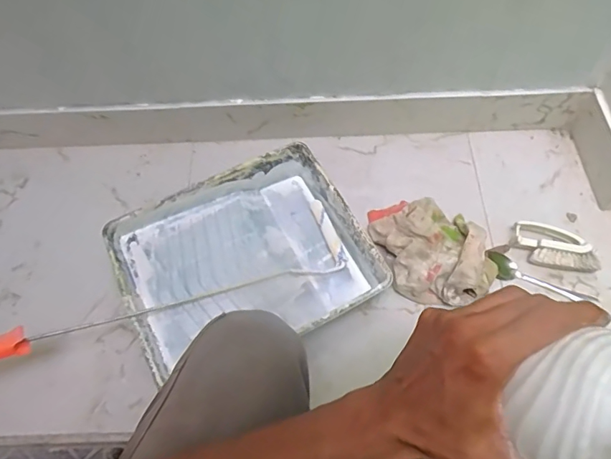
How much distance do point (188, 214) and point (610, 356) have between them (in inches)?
24.29

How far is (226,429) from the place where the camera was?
1.201 ft

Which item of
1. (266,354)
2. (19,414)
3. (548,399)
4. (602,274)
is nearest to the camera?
(548,399)

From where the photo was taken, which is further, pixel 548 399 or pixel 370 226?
pixel 370 226

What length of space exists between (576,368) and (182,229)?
0.60 meters

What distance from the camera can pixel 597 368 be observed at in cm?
23.6

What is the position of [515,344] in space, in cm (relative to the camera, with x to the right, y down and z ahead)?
(11.7, 6.4, 26.4)

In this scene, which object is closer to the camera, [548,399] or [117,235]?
[548,399]

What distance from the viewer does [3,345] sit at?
0.58 meters

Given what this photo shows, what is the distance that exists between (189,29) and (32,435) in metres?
0.63

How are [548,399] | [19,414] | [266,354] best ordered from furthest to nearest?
1. [19,414]
2. [266,354]
3. [548,399]

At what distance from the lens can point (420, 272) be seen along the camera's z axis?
67.8 cm

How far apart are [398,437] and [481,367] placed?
0.07 m

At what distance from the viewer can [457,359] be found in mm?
275

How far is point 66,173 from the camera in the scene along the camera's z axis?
2.720 ft

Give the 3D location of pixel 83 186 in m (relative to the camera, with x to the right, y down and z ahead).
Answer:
(-0.380, -0.074, 0.813)

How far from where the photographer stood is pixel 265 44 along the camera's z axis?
729 millimetres

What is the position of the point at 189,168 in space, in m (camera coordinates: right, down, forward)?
(-0.208, -0.110, 0.851)

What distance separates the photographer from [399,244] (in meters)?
0.70

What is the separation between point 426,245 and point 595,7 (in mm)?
416

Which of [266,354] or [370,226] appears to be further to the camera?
[370,226]

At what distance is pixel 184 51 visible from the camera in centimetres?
77.7

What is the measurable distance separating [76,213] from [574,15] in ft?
2.75
